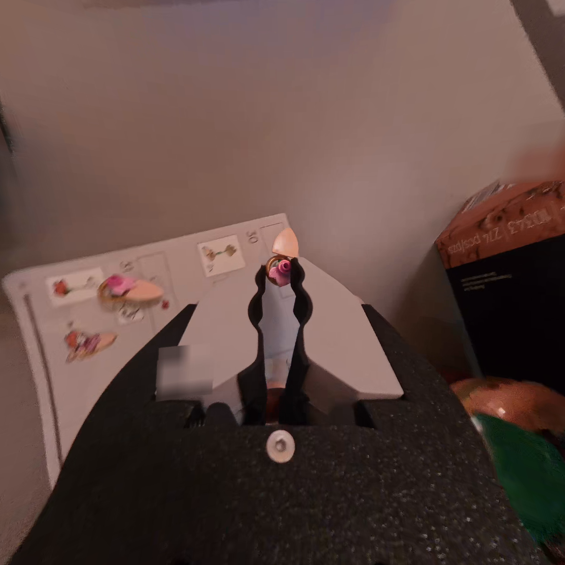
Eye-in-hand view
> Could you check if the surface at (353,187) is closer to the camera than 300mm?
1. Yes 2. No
1. Yes
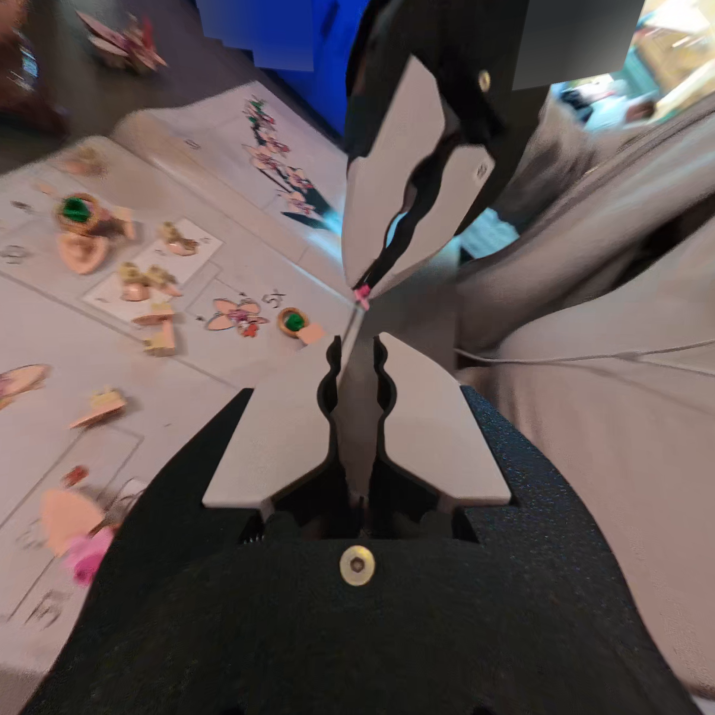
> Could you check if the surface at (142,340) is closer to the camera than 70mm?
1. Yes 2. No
2. No
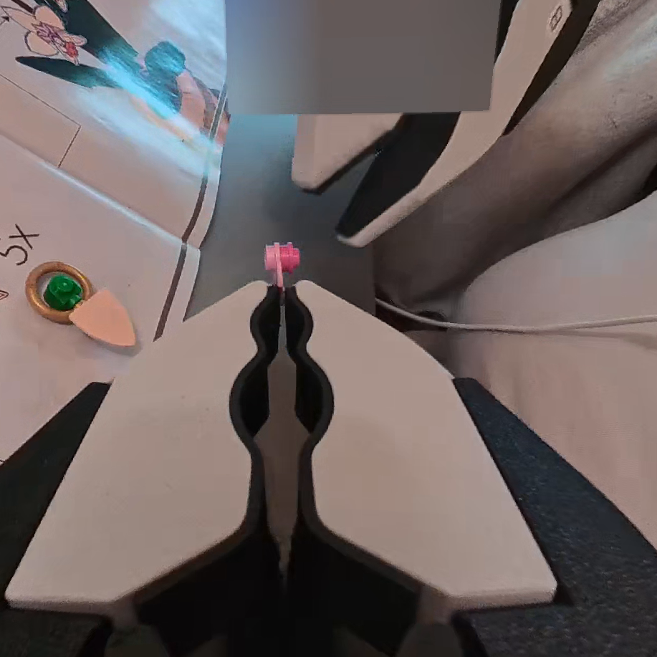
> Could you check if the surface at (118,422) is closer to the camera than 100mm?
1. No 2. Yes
2. Yes
